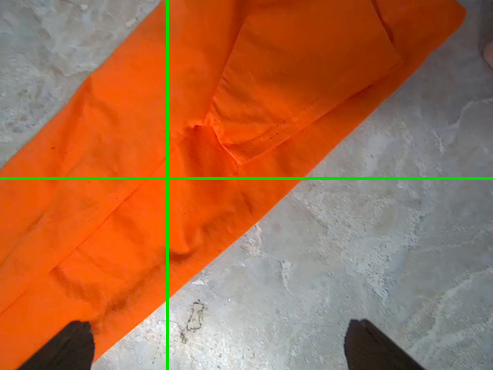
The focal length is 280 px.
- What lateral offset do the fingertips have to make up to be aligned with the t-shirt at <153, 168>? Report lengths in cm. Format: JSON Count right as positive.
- {"right_cm": -5.7}
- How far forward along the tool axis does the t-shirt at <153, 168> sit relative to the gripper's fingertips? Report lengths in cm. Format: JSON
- {"result_cm": 17.3}
